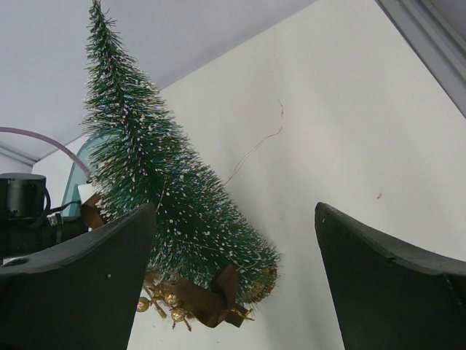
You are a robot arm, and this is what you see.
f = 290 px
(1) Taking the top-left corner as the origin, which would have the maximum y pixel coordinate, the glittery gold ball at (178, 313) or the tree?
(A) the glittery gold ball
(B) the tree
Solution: A
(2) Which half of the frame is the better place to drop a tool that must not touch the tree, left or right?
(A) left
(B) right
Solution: B
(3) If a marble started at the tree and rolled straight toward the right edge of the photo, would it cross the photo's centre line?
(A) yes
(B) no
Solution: A
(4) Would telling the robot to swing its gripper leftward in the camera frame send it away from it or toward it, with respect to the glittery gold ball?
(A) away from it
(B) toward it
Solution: B
